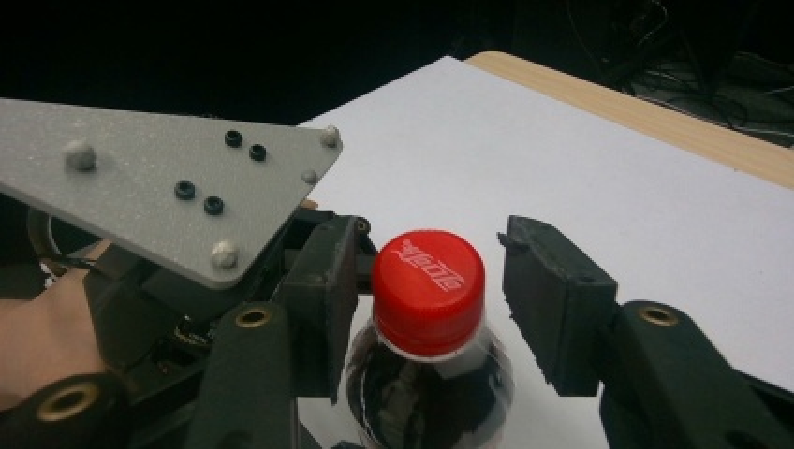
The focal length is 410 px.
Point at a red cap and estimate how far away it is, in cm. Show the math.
Position in the image: (427, 270)
Edges: (428, 231), (428, 356)
Size in the image = 356 - 231 = 125 px
Real size ≈ 3.3 cm
Distance from the camera = focal length × real size / size in the image = 410 × 3.3 / 125 = 10.8 cm
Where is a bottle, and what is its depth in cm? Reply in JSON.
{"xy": [427, 369], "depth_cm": 12.1}
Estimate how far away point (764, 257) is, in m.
0.31
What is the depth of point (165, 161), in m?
0.09
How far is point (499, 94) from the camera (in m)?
0.52
